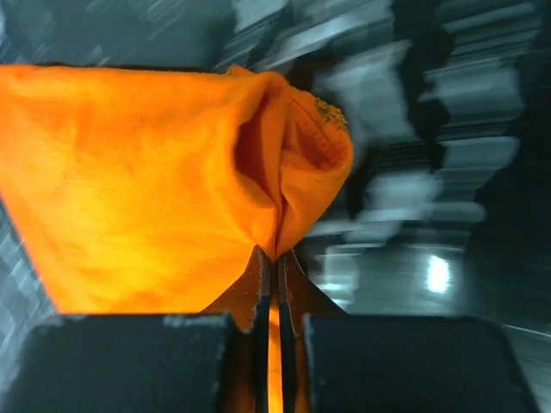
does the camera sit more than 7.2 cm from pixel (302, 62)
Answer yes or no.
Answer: Yes
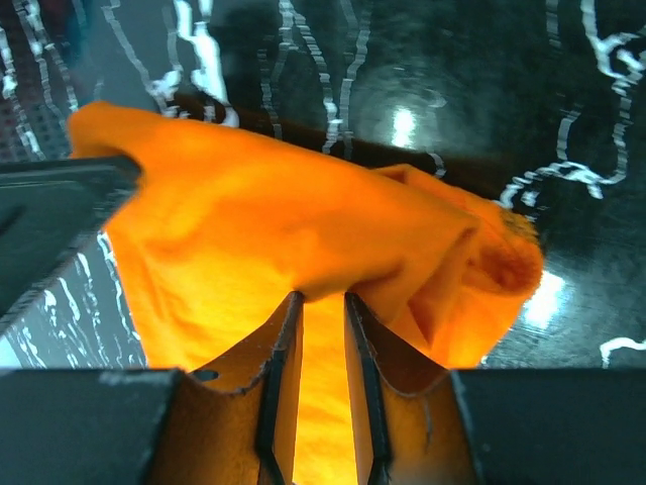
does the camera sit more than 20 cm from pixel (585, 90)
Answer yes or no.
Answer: No
